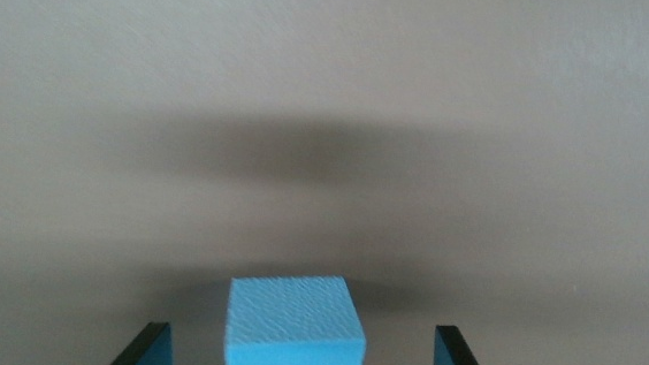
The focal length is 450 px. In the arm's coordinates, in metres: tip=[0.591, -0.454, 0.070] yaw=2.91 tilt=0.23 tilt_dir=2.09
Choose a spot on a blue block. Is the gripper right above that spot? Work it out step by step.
Blue block: pixel (296, 356)
Spot straight below the gripper: (290, 246)
Offset right in the image ≈ -0.003 m
Offset up in the image ≈ -0.021 m
Image right, in the arm's axes = (cos(yaw), sin(yaw)) = (cos(2.91), sin(2.91)) = (-0.973, 0.230)
Image up, in the arm's axes = (-sin(yaw), cos(yaw)) = (-0.230, -0.973)
Move = offset right × image right + offset up × image up = -0.003 × (-0.973, 0.230) + (-0.021) × (-0.230, -0.973) = (0.008, 0.020) m
New position = tip + move = (0.591, -0.454) + (0.008, 0.020) = (0.599, -0.434) m
Length of the move = √(0.008² + 0.020²) = 0.022 m
Lined up (within 0.02 m)? 0.022 ≥ 0.02, so no
